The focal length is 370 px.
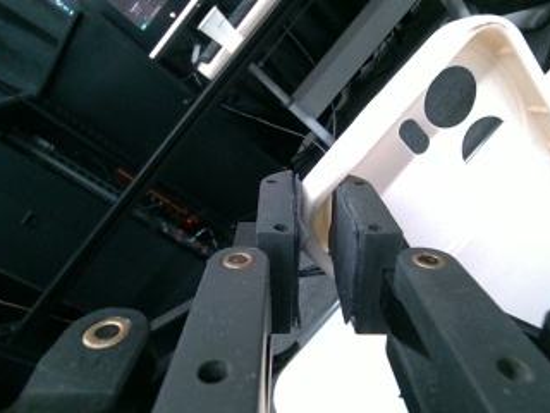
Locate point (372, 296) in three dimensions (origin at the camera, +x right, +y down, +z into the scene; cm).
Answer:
(2.2, 2.1, 8.4)

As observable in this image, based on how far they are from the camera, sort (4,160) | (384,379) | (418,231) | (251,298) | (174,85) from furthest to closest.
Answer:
1. (174,85)
2. (4,160)
3. (384,379)
4. (418,231)
5. (251,298)

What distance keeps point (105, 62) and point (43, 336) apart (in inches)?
33.97

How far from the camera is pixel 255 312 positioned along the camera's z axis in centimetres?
6.2

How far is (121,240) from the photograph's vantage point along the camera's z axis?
124.8 cm

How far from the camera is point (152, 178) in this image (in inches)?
33.47

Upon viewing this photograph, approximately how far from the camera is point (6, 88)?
1.52 metres

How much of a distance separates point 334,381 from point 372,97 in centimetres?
160.7

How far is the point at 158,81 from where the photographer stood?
50.50 inches

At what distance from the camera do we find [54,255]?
1.13 meters

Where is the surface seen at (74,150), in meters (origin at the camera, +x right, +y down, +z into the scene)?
(-0.811, -0.227, 1.541)

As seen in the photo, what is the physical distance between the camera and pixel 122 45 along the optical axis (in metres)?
1.20

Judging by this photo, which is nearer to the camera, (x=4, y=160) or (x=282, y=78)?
(x=4, y=160)

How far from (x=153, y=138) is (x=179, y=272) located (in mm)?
546

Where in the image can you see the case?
(478, 191)

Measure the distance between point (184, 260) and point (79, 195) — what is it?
1.329 feet

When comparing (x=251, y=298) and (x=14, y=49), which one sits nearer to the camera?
(x=251, y=298)

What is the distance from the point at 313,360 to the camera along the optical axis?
325 millimetres
